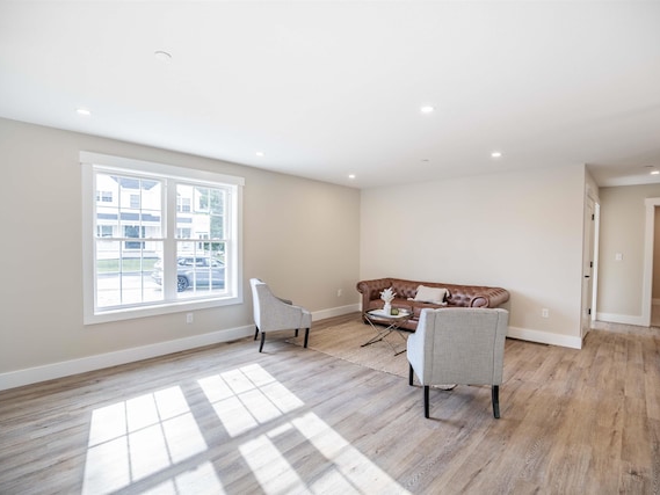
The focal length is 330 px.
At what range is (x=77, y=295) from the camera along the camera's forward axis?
11.8 feet

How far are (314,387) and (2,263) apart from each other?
10.3 ft

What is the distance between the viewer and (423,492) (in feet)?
6.24

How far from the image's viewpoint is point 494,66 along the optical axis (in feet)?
6.77

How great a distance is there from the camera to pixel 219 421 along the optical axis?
105 inches

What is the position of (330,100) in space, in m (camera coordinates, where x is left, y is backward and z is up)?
(0.00, -2.65, 1.17)

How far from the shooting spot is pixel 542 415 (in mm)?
2739

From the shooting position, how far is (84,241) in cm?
363

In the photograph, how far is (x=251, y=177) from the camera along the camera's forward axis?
5050mm

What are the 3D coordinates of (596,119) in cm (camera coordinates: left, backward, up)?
(-236, -287, 113)

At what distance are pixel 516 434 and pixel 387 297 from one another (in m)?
2.18

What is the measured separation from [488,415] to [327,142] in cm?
309

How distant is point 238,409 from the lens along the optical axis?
2860mm

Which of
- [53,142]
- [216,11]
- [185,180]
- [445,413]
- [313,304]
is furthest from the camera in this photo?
[313,304]

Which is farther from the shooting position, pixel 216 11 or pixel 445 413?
pixel 445 413

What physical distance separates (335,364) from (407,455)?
170 centimetres

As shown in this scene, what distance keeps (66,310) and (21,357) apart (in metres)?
0.54

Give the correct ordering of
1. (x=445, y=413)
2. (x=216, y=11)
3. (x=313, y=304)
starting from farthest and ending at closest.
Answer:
(x=313, y=304) > (x=445, y=413) > (x=216, y=11)

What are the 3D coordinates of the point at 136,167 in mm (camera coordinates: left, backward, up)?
(2263, -3964, 938)

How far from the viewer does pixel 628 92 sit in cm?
234

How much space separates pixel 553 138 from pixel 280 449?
386cm

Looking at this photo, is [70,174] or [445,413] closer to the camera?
[445,413]
